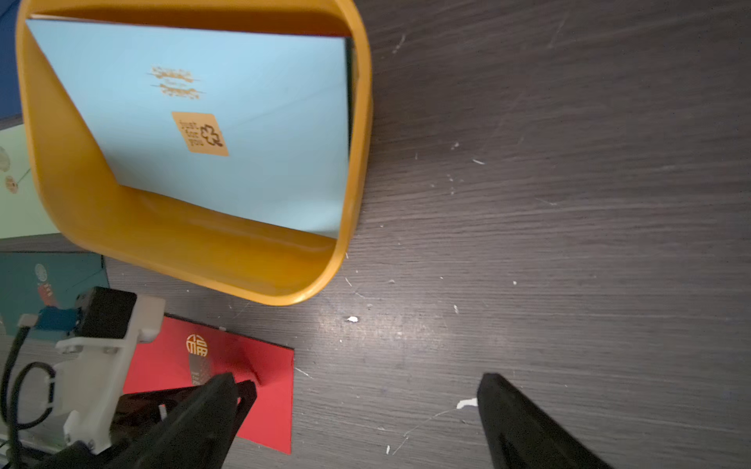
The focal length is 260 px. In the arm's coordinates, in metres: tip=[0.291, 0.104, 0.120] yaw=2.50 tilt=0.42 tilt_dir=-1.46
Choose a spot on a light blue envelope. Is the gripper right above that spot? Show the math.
Light blue envelope: pixel (134, 74)
Spot straight below the gripper: (408, 283)
Error right in the image ≈ -0.159 m
Error up in the image ≈ 0.128 m
Image right, in the arm's axes = (cos(yaw), sin(yaw)) = (cos(2.50), sin(2.50)) = (-0.801, 0.598)
Image up, in the arm's axes = (-sin(yaw), cos(yaw)) = (-0.598, -0.801)
Move = error right * image right + error up * image up = -0.159 * (-0.801, 0.598) + 0.128 * (-0.598, -0.801) = (0.051, -0.198) m
Goal = tip + move = (0.291, 0.104) + (0.051, -0.198) = (0.342, -0.094) m
Distance to move = sqrt(0.051^2 + (-0.198)^2) = 0.204 m
Lined up (within 0.02 m)? 0.204 >= 0.02, so no
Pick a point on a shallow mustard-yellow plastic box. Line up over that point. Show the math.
Shallow mustard-yellow plastic box: pixel (118, 215)
Spot straight below the gripper: (408, 283)
Error right in the image ≈ -0.232 m
Error up in the image ≈ 0.044 m
Image right, in the arm's axes = (cos(yaw), sin(yaw)) = (cos(2.50), sin(2.50)) = (-0.801, 0.598)
Image up, in the arm's axes = (-sin(yaw), cos(yaw)) = (-0.598, -0.801)
Move = error right * image right + error up * image up = -0.232 * (-0.801, 0.598) + 0.044 * (-0.598, -0.801) = (0.160, -0.174) m
Goal = tip + move = (0.291, 0.104) + (0.160, -0.174) = (0.451, -0.070) m
Distance to move = sqrt(0.160^2 + (-0.174)^2) = 0.236 m
Lined up already (within 0.02 m)? 0.236 >= 0.02, so no
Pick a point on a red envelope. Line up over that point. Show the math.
Red envelope: pixel (191, 352)
Spot straight below the gripper: (408, 283)
Error right in the image ≈ -0.228 m
Error up in the image ≈ -0.097 m
Image right, in the arm's axes = (cos(yaw), sin(yaw)) = (cos(2.50), sin(2.50)) = (-0.801, 0.598)
Image up, in the arm's axes = (-sin(yaw), cos(yaw)) = (-0.598, -0.801)
Move = error right * image right + error up * image up = -0.228 * (-0.801, 0.598) + (-0.097) * (-0.598, -0.801) = (0.241, -0.059) m
Goal = tip + move = (0.291, 0.104) + (0.241, -0.059) = (0.532, 0.045) m
Distance to move = sqrt(0.241^2 + (-0.059)^2) = 0.248 m
Lined up already (within 0.02 m)? 0.248 >= 0.02, so no
